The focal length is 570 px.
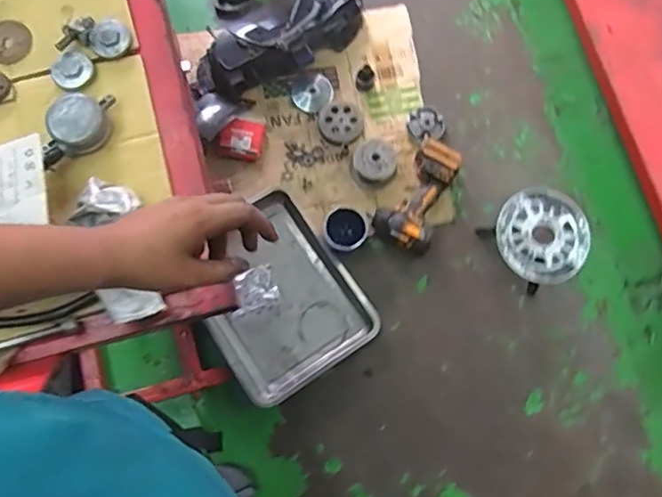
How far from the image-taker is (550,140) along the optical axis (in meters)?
1.531

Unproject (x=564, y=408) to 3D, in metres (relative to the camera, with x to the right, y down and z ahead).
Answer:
(0.556, 0.380, 1.353)

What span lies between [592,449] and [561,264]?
1.417ft

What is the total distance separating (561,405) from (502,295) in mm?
292

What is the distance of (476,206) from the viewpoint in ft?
4.853

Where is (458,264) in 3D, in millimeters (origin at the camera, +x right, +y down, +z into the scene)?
(322, 42, 1437)

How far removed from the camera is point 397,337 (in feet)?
4.558

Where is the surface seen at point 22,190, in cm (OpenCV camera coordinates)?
(-35.6, -6.7, 66.7)

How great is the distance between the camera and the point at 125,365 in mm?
1341

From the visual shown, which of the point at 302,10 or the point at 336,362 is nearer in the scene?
the point at 336,362

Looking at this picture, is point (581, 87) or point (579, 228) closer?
point (579, 228)

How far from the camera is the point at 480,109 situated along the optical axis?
5.058 ft

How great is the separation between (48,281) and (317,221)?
1.052 m

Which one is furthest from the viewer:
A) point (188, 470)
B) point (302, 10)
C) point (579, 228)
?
point (302, 10)

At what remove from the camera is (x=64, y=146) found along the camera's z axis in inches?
28.83

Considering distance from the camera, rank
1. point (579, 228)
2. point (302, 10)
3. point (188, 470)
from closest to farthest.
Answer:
point (188, 470) < point (579, 228) < point (302, 10)

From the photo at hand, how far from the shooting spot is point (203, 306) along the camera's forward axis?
72.2cm

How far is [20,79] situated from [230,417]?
32.57 inches

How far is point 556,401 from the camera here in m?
1.363

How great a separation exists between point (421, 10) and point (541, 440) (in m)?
1.218

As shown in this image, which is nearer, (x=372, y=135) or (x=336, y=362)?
(x=336, y=362)

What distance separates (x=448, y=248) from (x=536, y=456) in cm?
53.0

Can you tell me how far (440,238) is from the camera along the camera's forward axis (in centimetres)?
145.6
